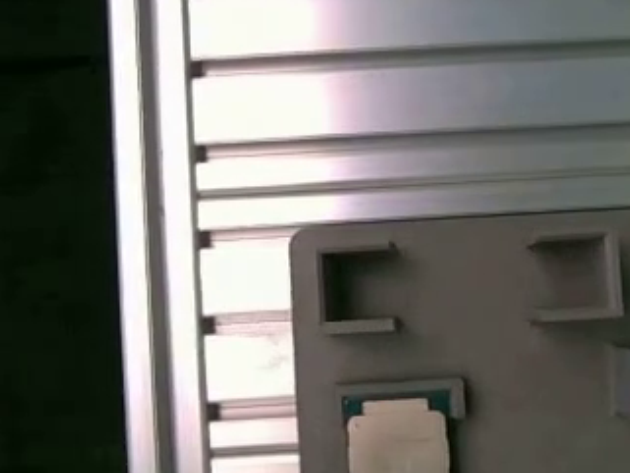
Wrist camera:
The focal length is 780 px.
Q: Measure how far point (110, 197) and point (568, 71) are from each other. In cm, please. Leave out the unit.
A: 98.5
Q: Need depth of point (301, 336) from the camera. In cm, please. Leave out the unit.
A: 35.7
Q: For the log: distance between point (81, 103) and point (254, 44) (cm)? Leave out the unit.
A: 94.8
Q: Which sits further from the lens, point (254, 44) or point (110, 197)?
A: point (110, 197)
